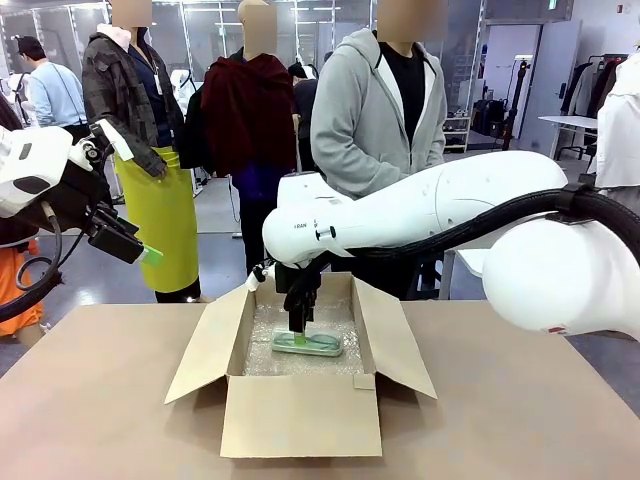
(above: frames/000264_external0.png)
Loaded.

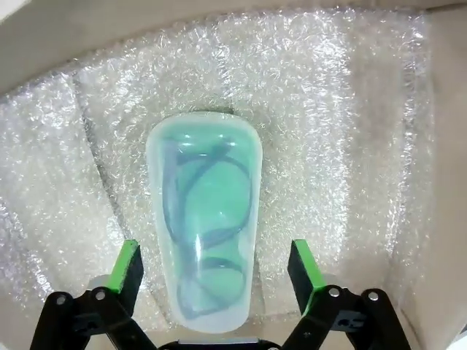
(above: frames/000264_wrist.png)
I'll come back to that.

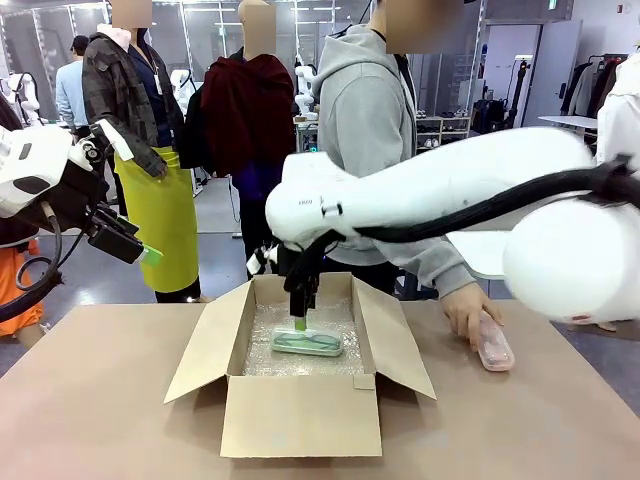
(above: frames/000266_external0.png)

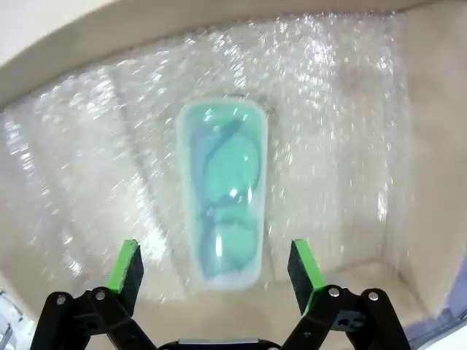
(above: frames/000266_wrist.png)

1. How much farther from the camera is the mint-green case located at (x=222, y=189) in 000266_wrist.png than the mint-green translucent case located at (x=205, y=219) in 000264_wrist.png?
40 millimetres
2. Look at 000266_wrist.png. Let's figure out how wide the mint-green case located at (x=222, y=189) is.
65 millimetres
